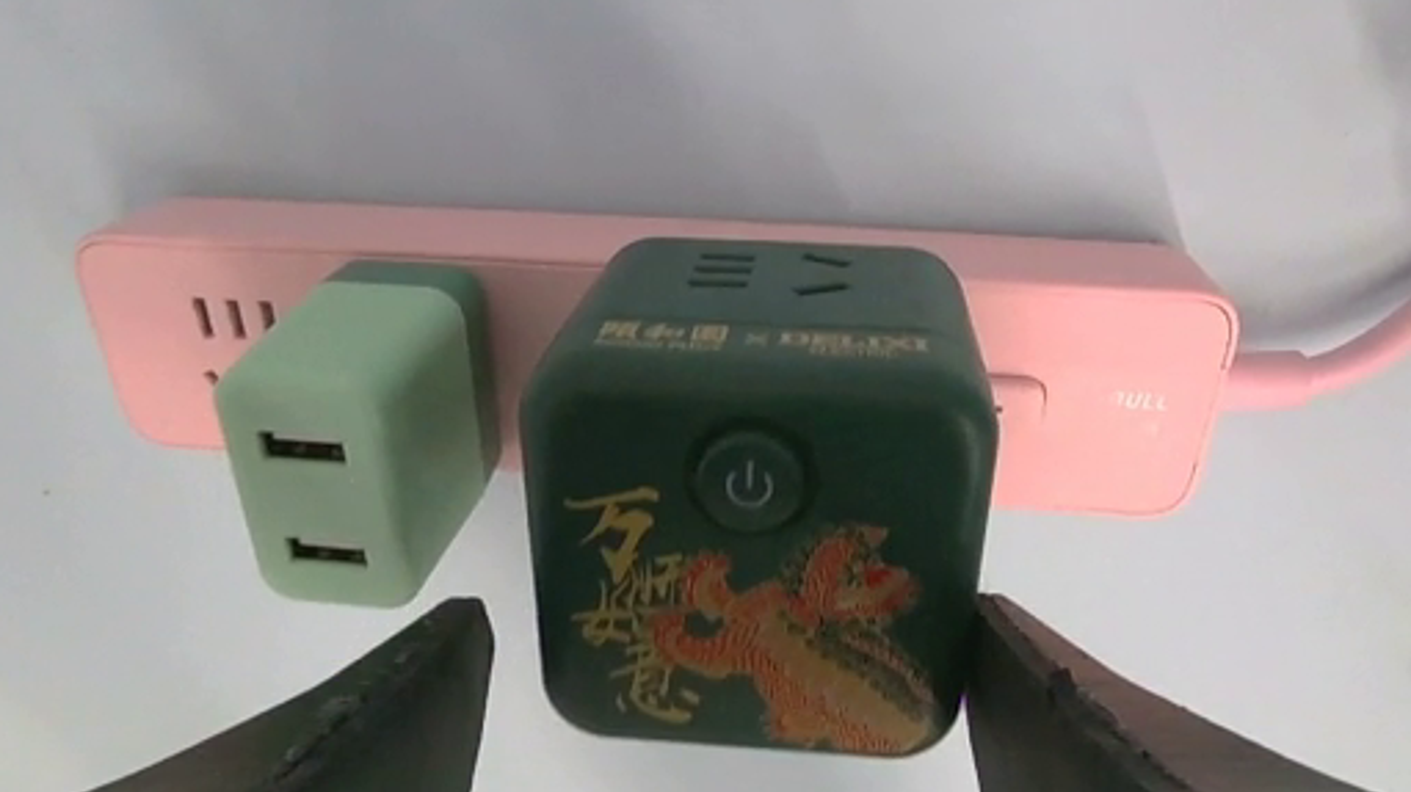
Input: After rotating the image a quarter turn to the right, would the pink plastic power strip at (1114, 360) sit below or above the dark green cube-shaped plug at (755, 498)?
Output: Below
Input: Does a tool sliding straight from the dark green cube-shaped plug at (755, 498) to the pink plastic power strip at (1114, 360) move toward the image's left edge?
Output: No
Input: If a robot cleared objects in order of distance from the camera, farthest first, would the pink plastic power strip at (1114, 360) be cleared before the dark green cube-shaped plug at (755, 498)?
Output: Yes
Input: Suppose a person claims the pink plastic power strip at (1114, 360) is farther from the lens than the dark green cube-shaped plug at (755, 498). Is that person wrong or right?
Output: Right
